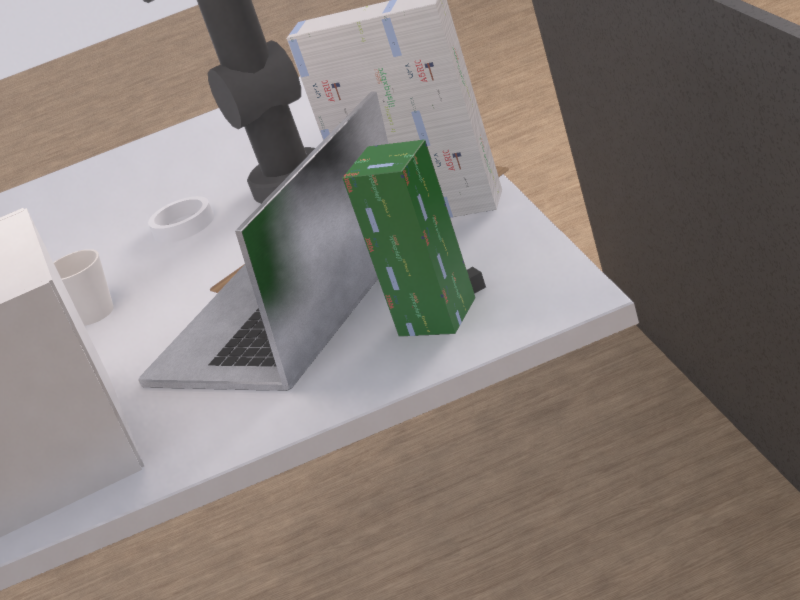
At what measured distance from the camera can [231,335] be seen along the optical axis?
1599 mm

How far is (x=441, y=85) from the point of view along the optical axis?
63.94 inches

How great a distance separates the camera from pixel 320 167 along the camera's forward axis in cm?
149.1

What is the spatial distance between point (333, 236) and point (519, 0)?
130.84 inches

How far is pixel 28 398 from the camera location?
1348mm

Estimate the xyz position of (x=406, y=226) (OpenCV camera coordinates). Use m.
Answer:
(0.007, -0.078, 1.410)

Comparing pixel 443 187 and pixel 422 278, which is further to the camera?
pixel 443 187

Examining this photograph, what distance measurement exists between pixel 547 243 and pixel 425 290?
0.209 meters

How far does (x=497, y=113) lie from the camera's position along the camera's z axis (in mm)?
3839

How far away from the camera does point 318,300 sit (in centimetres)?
150.8

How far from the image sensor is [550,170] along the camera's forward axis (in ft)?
11.176

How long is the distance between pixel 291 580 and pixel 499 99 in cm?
200.8

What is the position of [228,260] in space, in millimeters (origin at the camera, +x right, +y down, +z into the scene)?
(-236, -54, 1817)

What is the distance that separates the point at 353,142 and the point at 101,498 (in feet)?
1.635

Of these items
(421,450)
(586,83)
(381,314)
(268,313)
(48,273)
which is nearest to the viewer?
(48,273)

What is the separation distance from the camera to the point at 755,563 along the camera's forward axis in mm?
2012

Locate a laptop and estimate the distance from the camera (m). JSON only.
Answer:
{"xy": [287, 275], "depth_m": 1.446}

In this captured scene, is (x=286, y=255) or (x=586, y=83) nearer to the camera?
(x=286, y=255)
